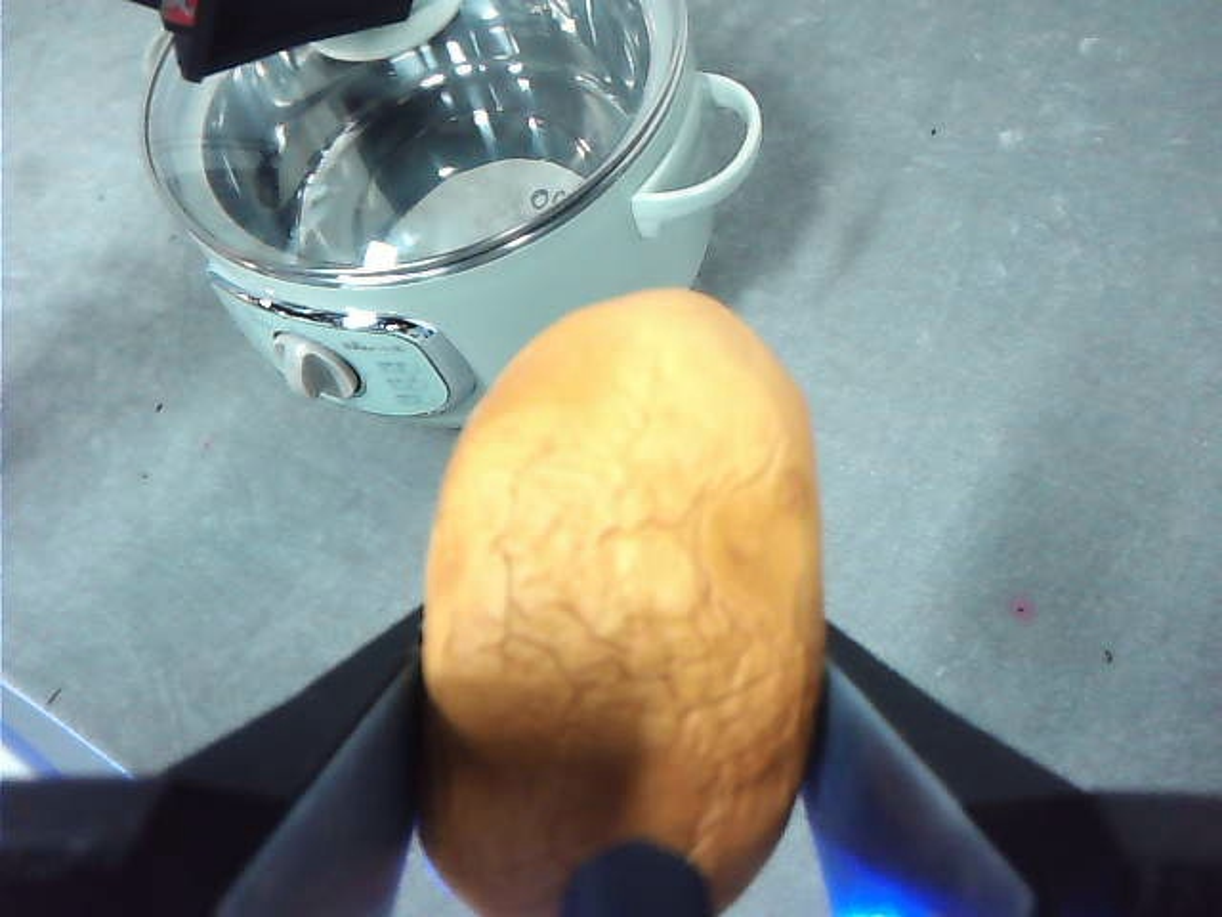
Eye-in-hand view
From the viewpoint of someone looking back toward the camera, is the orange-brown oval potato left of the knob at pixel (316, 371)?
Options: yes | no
yes
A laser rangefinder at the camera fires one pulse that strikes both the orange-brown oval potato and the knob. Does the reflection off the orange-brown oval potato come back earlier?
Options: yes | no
yes
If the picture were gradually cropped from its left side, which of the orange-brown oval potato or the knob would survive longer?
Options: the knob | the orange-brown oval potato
the orange-brown oval potato
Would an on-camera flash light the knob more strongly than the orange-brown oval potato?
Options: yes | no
no
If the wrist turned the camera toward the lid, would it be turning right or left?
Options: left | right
left
